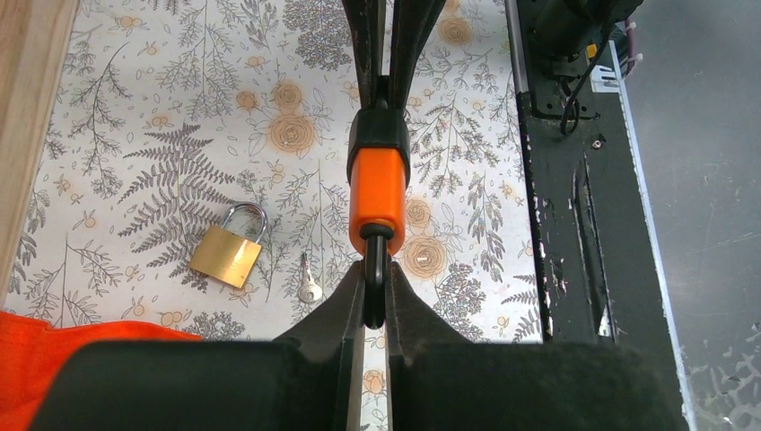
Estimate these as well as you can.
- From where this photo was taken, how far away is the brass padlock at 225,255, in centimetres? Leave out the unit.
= 31.4
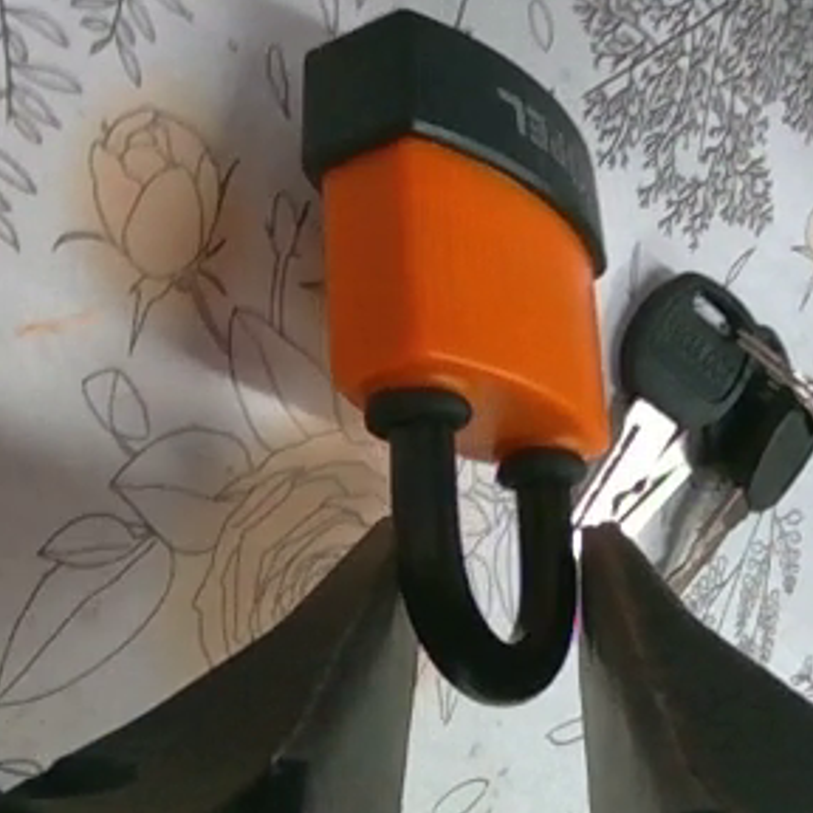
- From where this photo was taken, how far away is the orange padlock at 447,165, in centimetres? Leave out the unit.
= 13.0
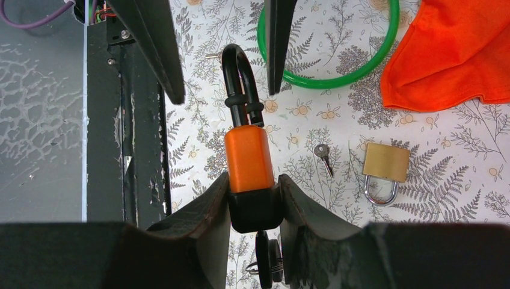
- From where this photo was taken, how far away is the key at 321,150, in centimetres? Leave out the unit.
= 33.4
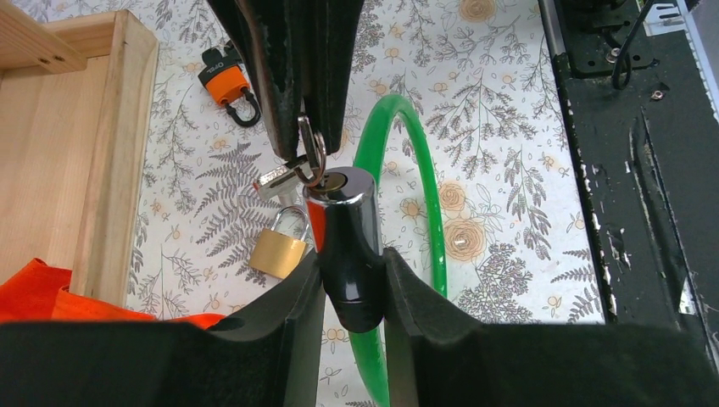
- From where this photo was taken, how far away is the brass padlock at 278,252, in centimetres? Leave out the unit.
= 33.8
